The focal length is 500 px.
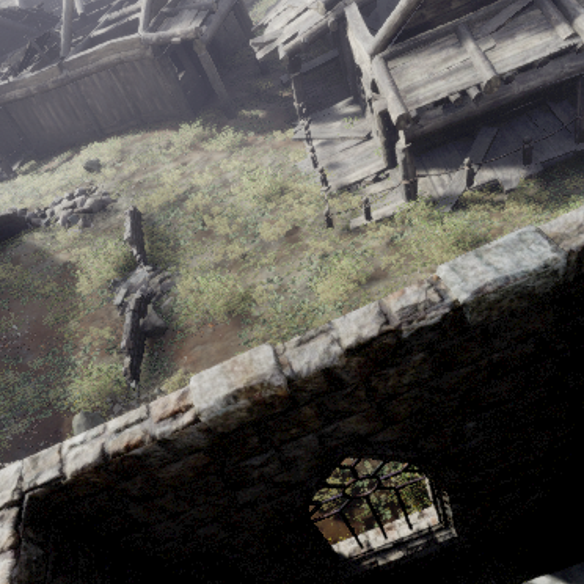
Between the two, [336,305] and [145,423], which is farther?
[336,305]

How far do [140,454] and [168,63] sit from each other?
2177cm

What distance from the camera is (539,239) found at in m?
3.97

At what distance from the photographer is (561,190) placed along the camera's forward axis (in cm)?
1419

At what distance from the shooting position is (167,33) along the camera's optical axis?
2128 centimetres

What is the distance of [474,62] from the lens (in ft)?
46.3

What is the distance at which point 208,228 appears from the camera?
16769 millimetres

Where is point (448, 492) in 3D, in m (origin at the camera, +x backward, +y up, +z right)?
(-5.71, -2.35, 1.81)

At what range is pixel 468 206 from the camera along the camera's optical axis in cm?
1462

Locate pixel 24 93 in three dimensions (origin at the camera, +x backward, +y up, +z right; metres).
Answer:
(-24.76, 9.27, -12.85)

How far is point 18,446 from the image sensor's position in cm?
1087

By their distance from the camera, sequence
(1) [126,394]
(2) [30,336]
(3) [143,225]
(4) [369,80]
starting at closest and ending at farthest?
(1) [126,394]
(2) [30,336]
(4) [369,80]
(3) [143,225]

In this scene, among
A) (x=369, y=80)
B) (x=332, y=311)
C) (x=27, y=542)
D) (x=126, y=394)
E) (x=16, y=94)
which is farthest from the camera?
(x=16, y=94)

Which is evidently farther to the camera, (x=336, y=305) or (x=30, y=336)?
(x=30, y=336)

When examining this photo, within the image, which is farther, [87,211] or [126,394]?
[87,211]

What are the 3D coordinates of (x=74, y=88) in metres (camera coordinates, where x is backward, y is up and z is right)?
(-23.92, 9.08, -10.02)

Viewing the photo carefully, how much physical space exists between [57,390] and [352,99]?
15.2 metres

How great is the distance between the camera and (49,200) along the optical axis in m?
19.4

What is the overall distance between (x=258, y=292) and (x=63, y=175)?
1340 cm

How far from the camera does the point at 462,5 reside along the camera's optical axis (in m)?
14.9

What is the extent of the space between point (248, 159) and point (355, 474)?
53.5ft

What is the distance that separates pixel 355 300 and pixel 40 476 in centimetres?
989

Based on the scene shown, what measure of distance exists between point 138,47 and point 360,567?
21.8 m
